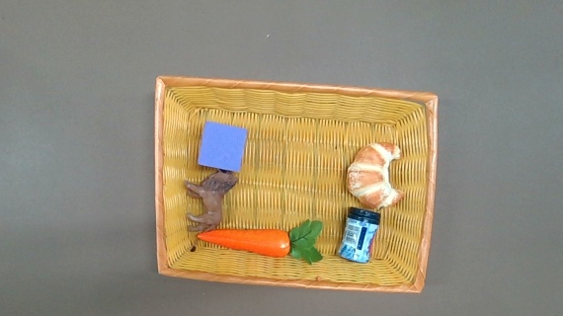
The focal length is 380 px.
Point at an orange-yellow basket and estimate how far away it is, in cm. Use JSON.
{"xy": [309, 129], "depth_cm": 59.0}
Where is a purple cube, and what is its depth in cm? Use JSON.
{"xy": [223, 141], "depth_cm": 53.2}
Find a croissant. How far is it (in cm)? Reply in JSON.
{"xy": [368, 173], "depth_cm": 55.4}
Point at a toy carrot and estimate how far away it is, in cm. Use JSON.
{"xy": [276, 243], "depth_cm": 58.4}
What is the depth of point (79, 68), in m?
0.59
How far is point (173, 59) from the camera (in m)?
0.59
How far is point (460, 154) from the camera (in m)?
0.60
